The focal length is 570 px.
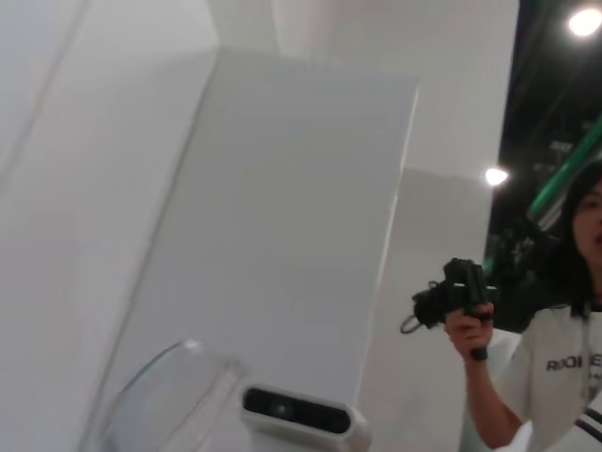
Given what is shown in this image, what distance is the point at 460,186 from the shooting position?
7.354 feet

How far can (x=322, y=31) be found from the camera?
2.35 metres

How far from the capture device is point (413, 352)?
2.00 meters

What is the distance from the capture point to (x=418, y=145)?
7.654 feet

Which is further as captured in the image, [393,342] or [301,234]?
[393,342]

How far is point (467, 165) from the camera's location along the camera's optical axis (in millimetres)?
2279

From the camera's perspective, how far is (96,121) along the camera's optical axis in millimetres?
742

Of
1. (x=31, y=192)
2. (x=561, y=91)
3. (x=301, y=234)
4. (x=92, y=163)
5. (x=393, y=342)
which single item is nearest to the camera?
(x=31, y=192)

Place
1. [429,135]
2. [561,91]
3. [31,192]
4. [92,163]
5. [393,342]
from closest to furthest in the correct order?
1. [31,192]
2. [92,163]
3. [393,342]
4. [429,135]
5. [561,91]

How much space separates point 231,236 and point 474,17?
2.08 meters

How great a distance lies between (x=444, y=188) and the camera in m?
2.24

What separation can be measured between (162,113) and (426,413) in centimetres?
142.8

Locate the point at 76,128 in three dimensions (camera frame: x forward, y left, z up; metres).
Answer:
(0.700, 0.264, 0.122)

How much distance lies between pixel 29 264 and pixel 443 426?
1.59 metres

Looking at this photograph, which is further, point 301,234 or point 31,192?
point 301,234

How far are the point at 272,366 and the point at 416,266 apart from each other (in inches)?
52.06

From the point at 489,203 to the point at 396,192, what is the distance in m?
1.34

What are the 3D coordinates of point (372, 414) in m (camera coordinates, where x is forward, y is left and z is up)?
(1.930, -0.259, -0.624)

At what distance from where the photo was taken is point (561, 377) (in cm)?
112.5

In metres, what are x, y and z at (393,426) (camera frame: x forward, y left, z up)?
(1.911, -0.327, -0.654)

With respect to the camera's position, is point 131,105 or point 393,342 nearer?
point 131,105

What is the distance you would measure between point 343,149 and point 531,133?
5183mm

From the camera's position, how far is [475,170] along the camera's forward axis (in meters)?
2.27
